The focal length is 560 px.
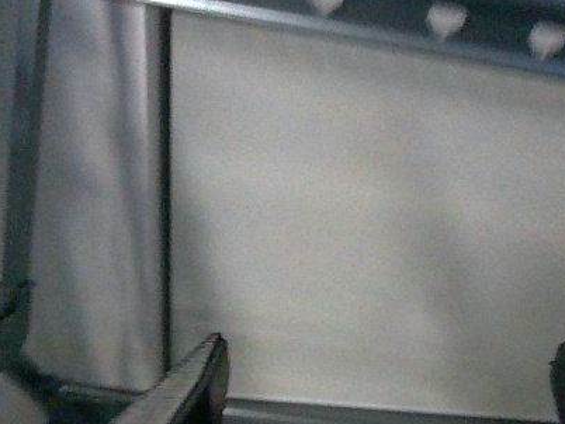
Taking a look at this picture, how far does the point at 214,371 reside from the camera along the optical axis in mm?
86

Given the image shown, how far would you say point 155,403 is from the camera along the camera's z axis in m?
0.077

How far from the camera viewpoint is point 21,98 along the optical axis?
799 millimetres

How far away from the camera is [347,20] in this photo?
0.305 metres

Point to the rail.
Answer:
(447, 13)
